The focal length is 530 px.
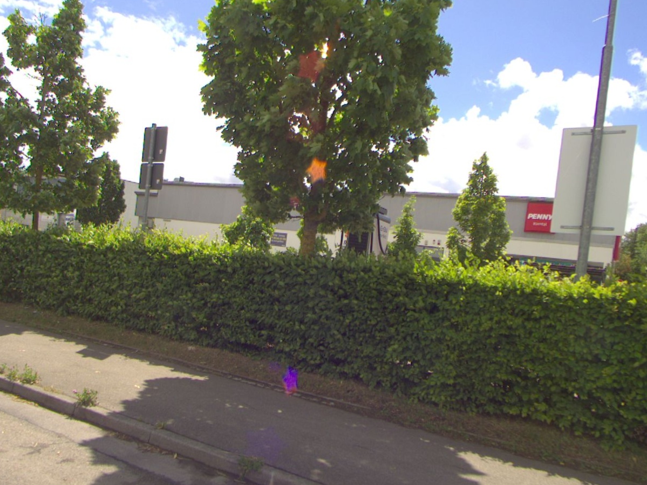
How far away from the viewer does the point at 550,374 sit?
5539 mm

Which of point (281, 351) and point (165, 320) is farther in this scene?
point (165, 320)

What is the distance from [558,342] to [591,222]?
5.03 ft

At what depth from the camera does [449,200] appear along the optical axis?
42134mm

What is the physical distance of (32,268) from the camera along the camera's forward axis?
9.89m

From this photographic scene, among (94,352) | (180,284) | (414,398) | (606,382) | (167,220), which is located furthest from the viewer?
(167,220)

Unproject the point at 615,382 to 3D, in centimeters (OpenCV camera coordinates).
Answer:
(280, 130, 527)

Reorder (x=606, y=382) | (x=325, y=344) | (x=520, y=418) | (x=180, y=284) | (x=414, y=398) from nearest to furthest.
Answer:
(x=606, y=382) → (x=520, y=418) → (x=414, y=398) → (x=325, y=344) → (x=180, y=284)

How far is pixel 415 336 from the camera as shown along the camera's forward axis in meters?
6.88

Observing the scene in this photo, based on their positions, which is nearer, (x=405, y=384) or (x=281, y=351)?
(x=405, y=384)

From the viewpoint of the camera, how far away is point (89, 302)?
9.45 m

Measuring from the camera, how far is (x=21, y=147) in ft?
32.5

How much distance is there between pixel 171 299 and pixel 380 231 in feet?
12.2

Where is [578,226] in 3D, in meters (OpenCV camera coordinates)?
(2.96, -0.17, 6.49)

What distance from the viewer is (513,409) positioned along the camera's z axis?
19.1 feet

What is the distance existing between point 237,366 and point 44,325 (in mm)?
4077

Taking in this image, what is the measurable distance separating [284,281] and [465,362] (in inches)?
99.8

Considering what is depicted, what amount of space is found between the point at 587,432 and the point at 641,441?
47cm

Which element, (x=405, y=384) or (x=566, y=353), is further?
(x=405, y=384)

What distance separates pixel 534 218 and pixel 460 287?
35.5 m

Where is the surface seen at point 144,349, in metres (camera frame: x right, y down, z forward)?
(-2.71, 1.55, 7.77)

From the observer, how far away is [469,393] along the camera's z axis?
597cm

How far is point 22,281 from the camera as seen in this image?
10.1 metres
